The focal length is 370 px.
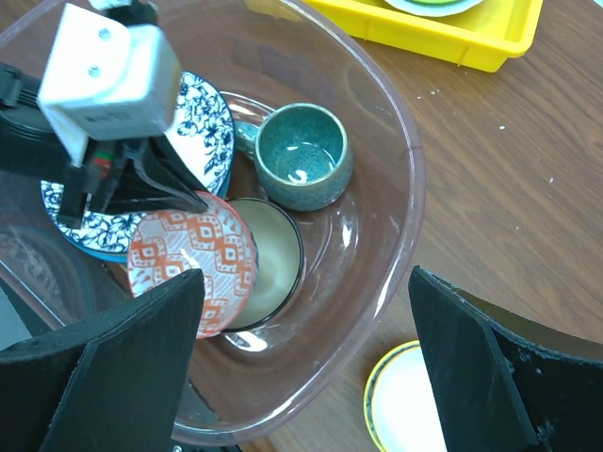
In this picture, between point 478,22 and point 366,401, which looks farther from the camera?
point 478,22

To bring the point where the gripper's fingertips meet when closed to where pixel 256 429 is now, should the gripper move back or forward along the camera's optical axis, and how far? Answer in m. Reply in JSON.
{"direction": "forward", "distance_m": 0.104}

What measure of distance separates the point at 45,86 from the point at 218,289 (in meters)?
0.21

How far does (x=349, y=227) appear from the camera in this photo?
440 millimetres

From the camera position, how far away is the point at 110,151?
19.3cm

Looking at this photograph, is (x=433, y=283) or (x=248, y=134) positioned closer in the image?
(x=433, y=283)

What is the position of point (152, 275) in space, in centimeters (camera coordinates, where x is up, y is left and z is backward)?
(-3.8, 13.6, -32.0)

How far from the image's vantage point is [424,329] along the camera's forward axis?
0.428ft

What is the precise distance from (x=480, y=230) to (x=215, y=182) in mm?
304

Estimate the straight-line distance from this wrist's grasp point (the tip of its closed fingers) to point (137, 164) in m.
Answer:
0.13

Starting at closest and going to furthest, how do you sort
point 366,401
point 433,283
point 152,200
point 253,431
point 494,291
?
point 433,283, point 253,431, point 152,200, point 366,401, point 494,291

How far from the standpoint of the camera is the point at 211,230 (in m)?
0.33

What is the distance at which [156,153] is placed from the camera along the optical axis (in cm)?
24.7

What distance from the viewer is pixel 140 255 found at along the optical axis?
317 millimetres

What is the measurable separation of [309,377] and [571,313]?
1.074 ft

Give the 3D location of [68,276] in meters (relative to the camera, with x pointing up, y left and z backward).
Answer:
(-0.046, 0.247, -0.376)

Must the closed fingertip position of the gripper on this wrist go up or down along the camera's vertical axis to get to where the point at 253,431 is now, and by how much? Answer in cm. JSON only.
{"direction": "down", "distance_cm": 12.0}

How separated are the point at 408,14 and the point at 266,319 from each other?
16.02 inches

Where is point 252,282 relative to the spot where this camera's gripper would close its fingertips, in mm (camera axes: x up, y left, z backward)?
(-25, 46, -165)

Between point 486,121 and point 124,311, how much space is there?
477mm

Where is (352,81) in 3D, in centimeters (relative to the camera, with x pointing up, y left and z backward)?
(13.5, -3.9, -33.1)

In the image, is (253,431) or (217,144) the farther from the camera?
(217,144)

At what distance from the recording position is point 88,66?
15.0 cm

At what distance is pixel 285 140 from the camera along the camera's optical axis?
16.98 inches

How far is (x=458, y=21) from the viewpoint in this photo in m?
0.48

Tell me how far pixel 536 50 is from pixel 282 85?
1.097ft

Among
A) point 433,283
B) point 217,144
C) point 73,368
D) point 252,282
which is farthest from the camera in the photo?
point 217,144
